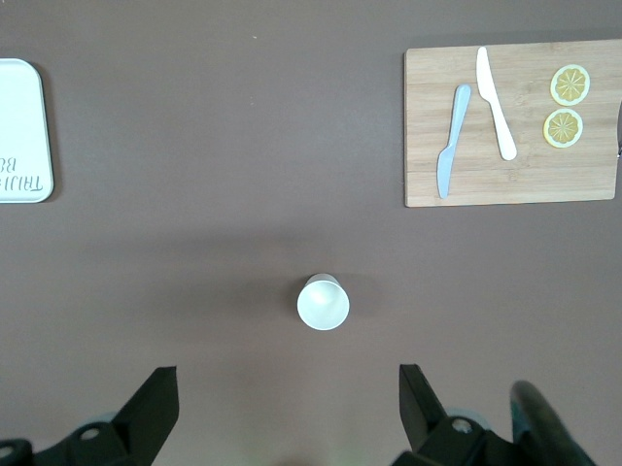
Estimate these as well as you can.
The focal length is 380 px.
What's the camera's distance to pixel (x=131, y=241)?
around 24.6 inches
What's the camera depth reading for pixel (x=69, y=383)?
around 26.3 inches
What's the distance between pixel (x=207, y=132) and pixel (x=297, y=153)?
around 5.8 inches
